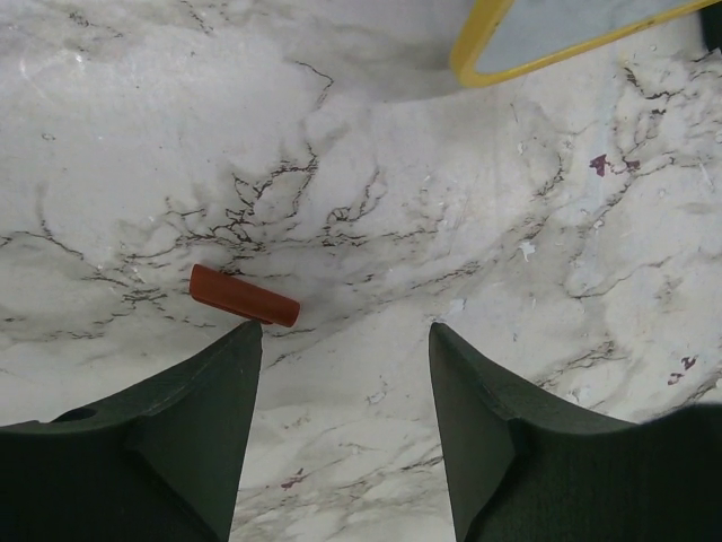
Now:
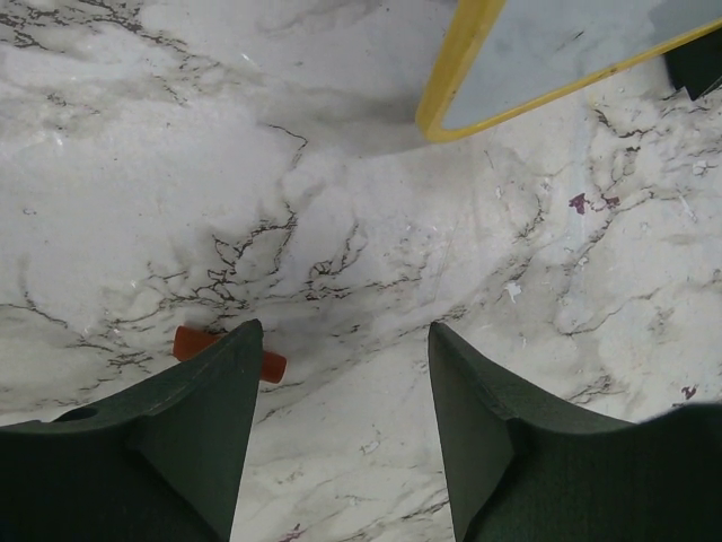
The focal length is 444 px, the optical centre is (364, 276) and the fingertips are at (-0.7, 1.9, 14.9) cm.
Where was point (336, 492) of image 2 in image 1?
[340, 440]
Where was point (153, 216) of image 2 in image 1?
[174, 149]
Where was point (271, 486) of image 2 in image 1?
[277, 430]
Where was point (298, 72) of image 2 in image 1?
[327, 7]
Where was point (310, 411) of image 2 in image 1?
[320, 358]
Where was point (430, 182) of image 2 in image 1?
[453, 132]
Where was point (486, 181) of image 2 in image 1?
[509, 135]
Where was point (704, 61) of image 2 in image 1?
out of view
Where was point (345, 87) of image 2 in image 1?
[375, 26]
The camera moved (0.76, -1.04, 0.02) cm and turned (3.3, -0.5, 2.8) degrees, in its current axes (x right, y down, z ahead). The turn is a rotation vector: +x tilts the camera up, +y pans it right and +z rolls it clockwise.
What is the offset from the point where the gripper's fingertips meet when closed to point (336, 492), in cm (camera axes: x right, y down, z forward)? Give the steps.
Match in image 1: (340, 440)
Lens distortion: small, but there's too little parallax to triangulate reliably
Estimated depth ~ 20.4 cm
Right of the camera = (x - centre x) * depth / focal length = (336 - 364) * 20.4 / 444 = -1.3 cm
Down from the camera = (y - centre y) * depth / focal length = (492 - 276) * 20.4 / 444 = 9.9 cm
Offset = (right, down, depth) - fingertips = (-1.3, 9.9, 20.4) - (-0.7, 1.9, 14.9) = (-0.6, 8.0, 5.5) cm
Between the fingers? no
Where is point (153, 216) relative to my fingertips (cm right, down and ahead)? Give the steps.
Match in image 1: (174, 149)
Lens distortion: small
Without the rotation = (174, 149) rotated by (-3.3, 0.5, -2.8) degrees = (176, 186)
Shift in y = 186 - 216 = -30 px
Pixels from centre = 186 - 276 = -90 px
Depth = (focal length * move down - pixels from centre * move ahead) / shift = (444 * (-1.04) - (-90) * 0.02) / (-30) = (-461.76 - (-1.8)) / (-30) = -459.96 / (-30) = 15.3 cm
Right of the camera = (x - centre x) * depth / focal length = (153 - 364) * 15.3 / 444 = -7.3 cm
Down from the camera = (y - centre y) * depth / focal length = (216 - 276) * 15.3 / 444 = -2.1 cm
Offset = (right, down, depth) - fingertips = (-7.3, -2.1, 15.3) - (-0.7, 1.9, 14.9) = (-6.6, -4.0, 0.4) cm
Between the fingers? no
